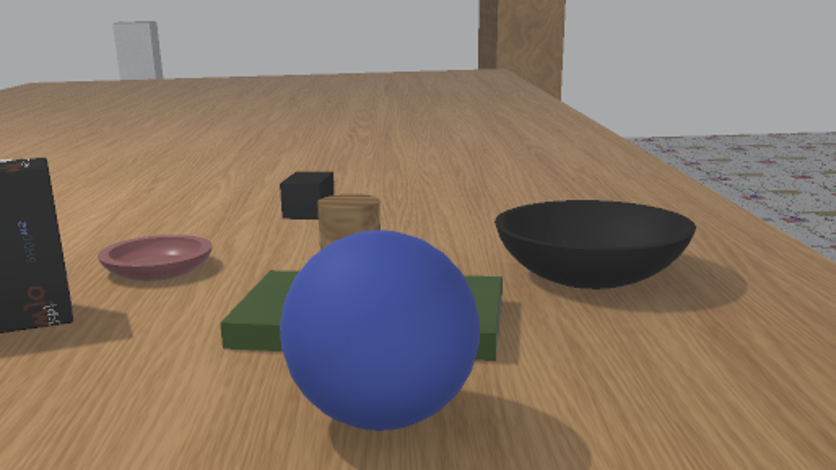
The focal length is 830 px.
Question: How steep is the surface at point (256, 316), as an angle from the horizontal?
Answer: 2 deg

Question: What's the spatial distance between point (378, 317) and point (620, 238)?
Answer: 21.2cm

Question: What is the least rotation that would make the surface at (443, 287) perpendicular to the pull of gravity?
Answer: 50 deg

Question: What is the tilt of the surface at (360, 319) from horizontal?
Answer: 63 deg

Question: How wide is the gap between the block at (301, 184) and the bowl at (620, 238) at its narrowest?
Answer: 12.7cm

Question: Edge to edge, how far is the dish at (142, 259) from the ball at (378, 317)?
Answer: 13.4cm

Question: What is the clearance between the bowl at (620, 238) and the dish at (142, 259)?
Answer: 13.2cm

